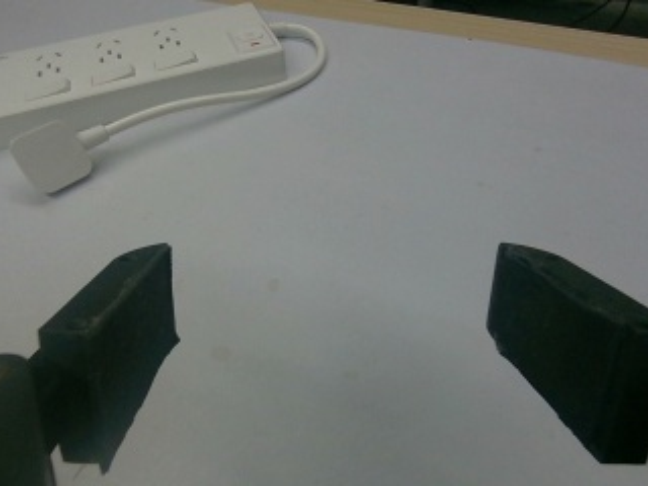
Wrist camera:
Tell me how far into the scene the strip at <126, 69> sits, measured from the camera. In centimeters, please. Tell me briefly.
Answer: Looking through the camera, the strip at <126, 69> is about 29.4 centimeters away.
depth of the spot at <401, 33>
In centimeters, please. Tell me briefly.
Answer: In camera coordinates, the spot at <401, 33> has a depth of 37.3 centimeters.
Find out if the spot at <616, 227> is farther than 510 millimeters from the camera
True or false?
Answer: False
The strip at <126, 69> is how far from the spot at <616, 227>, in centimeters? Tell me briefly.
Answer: The distance from the spot at <616, 227> to the strip at <126, 69> is 31.6 centimeters.
